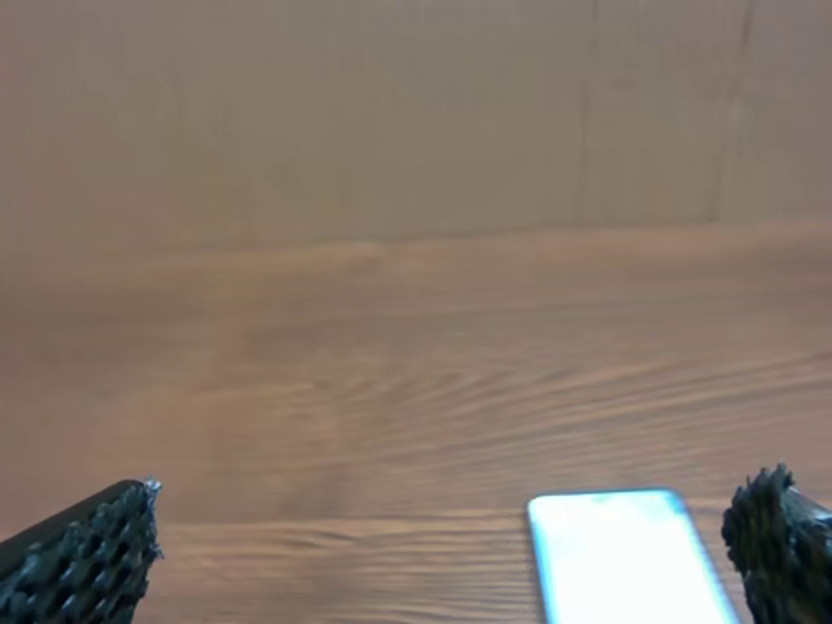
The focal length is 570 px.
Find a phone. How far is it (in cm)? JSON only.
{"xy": [623, 562], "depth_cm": 26.6}
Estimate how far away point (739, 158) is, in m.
0.59
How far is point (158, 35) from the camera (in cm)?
52.5
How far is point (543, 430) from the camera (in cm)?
34.8
